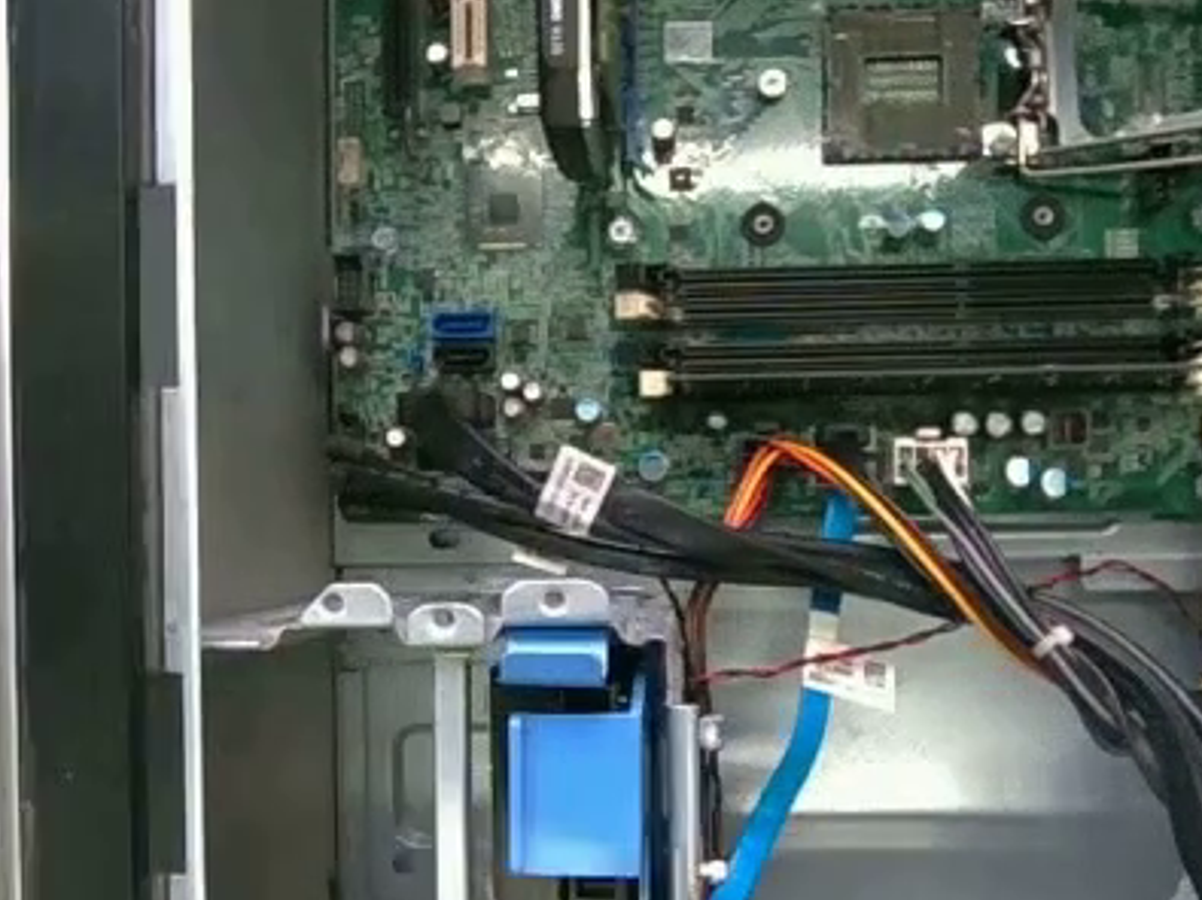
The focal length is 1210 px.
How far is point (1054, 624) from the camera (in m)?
0.274
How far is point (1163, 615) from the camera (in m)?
0.329
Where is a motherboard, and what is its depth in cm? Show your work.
Position in the image: (695, 123)
Opposite edges: (336, 155), (1163, 155)
Apparent size = 1163 - 336 = 827 px
Physical size ~ 22.2 cm
Depth = focal length * physical size / apparent size = 1210 * 22.2 / 827 = 32.5 cm
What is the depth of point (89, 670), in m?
0.183
